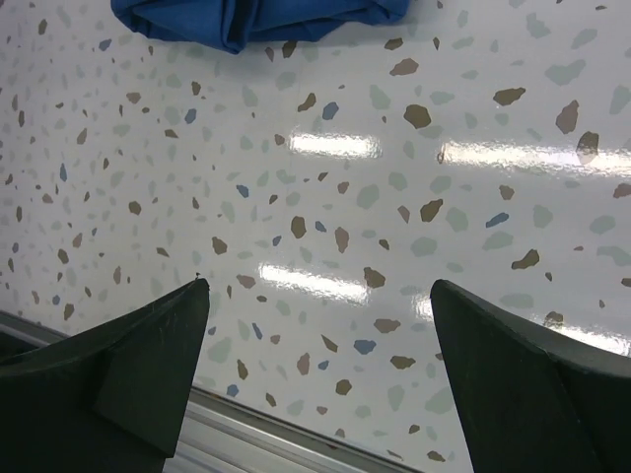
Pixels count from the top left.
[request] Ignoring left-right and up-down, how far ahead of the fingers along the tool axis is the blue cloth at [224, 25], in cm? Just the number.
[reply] 20.1
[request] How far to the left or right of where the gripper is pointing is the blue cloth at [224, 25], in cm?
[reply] left: 6.7
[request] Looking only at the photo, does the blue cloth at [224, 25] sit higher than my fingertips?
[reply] yes
